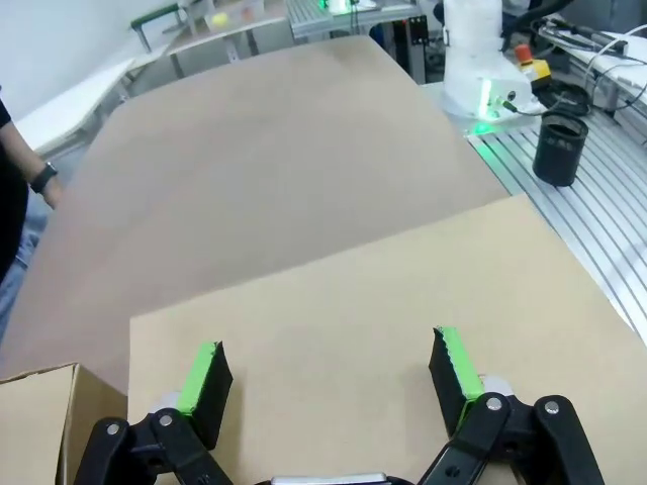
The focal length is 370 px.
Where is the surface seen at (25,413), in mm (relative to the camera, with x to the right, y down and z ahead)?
(-176, 98, 148)

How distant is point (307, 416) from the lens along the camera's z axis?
0.138 metres

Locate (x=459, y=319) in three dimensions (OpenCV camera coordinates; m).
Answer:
(0.062, 0.033, 0.158)

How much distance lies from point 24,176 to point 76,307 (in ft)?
1.324

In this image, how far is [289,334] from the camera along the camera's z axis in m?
0.168

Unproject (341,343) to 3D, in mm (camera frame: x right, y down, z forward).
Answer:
(8, 43, 160)

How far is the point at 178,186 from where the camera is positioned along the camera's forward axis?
415 mm

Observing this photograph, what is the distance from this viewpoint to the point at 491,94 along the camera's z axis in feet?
1.940

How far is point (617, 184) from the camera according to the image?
48.4 centimetres

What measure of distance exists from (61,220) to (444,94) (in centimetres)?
71.7

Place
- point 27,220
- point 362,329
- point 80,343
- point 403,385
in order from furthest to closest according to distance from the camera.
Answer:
point 27,220 > point 80,343 > point 362,329 > point 403,385

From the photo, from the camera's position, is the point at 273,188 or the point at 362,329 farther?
the point at 273,188

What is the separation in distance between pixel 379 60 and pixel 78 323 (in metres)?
0.597

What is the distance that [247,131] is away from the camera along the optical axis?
0.473 m

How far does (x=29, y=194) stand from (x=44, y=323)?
36.1 cm

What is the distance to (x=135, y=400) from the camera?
152mm

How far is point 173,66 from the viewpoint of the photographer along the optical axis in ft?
6.125

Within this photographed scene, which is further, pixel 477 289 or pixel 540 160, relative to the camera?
pixel 540 160

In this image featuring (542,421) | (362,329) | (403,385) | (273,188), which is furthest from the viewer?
(273,188)

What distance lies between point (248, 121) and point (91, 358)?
1.209 ft

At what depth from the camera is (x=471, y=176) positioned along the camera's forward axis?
1.133 ft

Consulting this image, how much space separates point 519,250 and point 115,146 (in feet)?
2.001

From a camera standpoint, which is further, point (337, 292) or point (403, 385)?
point (337, 292)
